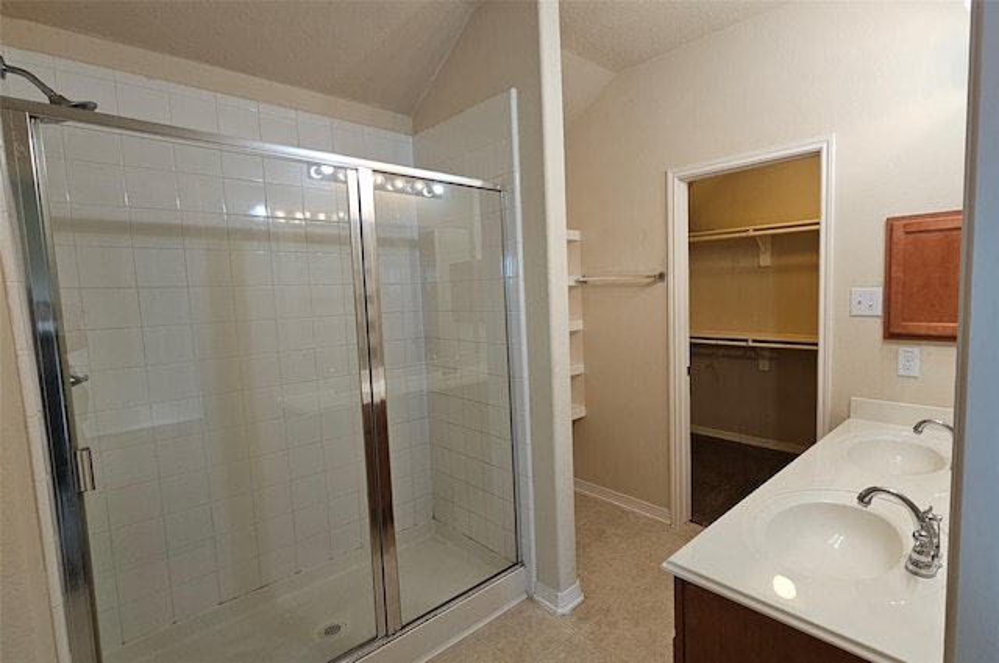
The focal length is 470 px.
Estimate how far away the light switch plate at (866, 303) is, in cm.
201.6
